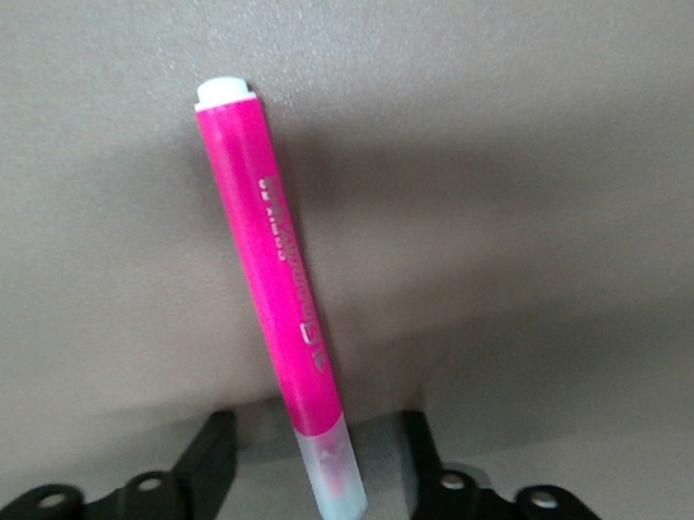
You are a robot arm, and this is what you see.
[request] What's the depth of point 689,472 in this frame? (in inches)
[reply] Roughly 6.3 inches.
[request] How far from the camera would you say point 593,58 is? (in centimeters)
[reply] Roughly 12.0 centimeters.
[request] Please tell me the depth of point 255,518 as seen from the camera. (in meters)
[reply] Roughly 0.164 meters.
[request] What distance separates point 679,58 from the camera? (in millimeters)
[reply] Roughly 120 millimeters.
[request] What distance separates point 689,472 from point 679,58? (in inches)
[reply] Roughly 5.0 inches.
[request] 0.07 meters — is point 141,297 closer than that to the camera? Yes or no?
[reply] No.
